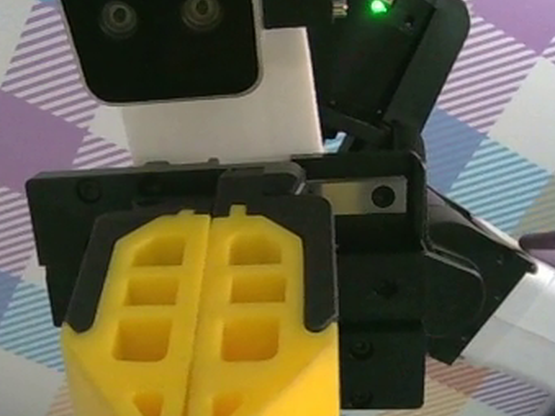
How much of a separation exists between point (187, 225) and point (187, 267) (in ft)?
0.046

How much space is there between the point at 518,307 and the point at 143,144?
17.9 centimetres

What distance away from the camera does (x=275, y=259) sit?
130 mm

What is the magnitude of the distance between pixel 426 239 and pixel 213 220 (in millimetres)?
64

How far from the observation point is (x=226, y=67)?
148mm

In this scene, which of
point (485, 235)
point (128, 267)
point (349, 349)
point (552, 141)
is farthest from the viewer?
point (552, 141)

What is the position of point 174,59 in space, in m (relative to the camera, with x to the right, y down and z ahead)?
(-0.023, -0.033, 0.146)

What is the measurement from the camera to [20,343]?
26.40 inches

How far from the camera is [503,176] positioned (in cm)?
67.8

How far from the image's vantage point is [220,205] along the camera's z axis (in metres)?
0.144

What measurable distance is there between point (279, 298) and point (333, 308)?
12 millimetres

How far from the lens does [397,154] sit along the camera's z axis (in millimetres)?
168

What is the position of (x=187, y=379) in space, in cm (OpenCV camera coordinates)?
(-1.5, 2.8, 10.4)

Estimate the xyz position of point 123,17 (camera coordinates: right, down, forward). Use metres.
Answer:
(-0.033, -0.041, 0.139)

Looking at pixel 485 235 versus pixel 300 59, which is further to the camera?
pixel 485 235

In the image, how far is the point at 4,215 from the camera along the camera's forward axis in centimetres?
62.2

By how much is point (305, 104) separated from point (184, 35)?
0.040 m

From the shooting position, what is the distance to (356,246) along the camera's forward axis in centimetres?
17.2

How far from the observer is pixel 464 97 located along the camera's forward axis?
2.108 ft

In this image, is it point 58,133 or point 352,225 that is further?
point 58,133

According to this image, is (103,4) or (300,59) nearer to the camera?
(103,4)

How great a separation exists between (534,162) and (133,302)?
628 millimetres

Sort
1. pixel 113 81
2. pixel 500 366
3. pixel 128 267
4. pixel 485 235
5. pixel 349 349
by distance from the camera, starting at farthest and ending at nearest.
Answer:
pixel 500 366
pixel 485 235
pixel 349 349
pixel 113 81
pixel 128 267
